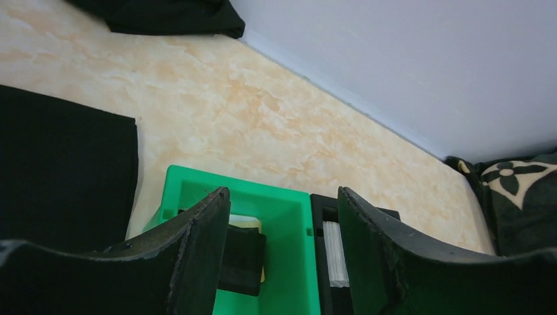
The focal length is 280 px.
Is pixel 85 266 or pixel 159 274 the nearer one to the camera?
pixel 85 266

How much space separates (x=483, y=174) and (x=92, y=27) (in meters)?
0.73

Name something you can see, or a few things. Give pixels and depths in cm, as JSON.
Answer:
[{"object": "pale grey card", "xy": [335, 252], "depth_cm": 25.4}, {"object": "black bin", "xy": [316, 230], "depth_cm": 23.7}, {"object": "black cloth", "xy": [66, 170], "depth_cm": 21.6}, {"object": "green bin", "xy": [292, 249], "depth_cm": 23.3}]

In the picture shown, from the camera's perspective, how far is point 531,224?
0.50m

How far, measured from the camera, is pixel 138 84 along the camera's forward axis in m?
0.30

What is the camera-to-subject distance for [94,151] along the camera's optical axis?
0.765ft

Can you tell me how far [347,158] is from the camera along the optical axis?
426 mm

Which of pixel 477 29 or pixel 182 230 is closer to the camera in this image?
pixel 182 230

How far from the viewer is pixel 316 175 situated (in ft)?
1.24

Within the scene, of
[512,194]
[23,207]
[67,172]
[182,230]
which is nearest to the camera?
[182,230]

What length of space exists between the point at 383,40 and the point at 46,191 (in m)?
0.44

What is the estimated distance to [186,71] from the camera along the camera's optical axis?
33.7 centimetres

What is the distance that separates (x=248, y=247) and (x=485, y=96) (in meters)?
0.49

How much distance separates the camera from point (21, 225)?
0.19 m

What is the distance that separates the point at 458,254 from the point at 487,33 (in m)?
0.46

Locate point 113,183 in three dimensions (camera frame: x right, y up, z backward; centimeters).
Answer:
(-13.9, -2.1, -23.0)

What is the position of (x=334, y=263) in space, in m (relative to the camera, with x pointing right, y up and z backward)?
(0.044, -0.092, -0.246)

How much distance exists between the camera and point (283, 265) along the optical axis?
239mm
